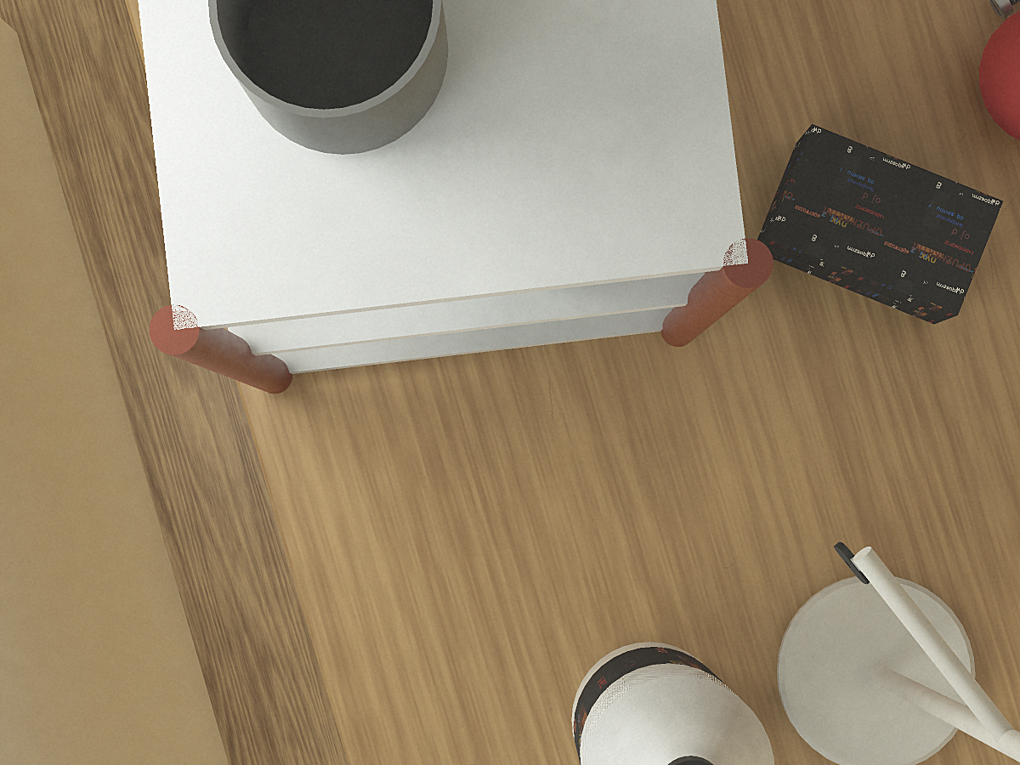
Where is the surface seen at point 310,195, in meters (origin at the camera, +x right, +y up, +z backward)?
(-0.080, 0.075, -0.905)

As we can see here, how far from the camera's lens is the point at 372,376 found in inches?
50.60

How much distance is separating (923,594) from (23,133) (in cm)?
109.4

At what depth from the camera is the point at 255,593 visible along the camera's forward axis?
216.2cm

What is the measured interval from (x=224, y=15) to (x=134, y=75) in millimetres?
1378

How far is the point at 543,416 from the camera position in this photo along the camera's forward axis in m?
1.284

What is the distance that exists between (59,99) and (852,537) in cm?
115.9

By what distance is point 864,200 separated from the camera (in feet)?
3.999

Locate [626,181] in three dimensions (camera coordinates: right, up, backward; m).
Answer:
(0.047, 0.081, -0.905)

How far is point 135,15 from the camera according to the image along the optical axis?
1295mm

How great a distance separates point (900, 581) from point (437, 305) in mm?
346

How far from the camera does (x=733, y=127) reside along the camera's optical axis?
1.292 meters

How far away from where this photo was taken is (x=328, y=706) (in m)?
2.157

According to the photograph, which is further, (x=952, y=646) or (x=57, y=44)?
(x=57, y=44)

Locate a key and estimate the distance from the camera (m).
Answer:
[849, 561], 0.967 m

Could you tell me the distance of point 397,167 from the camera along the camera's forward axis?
0.906m

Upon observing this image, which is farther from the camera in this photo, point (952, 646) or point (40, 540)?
point (40, 540)

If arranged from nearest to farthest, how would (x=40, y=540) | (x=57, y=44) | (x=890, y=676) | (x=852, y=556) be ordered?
(x=852, y=556)
(x=890, y=676)
(x=40, y=540)
(x=57, y=44)
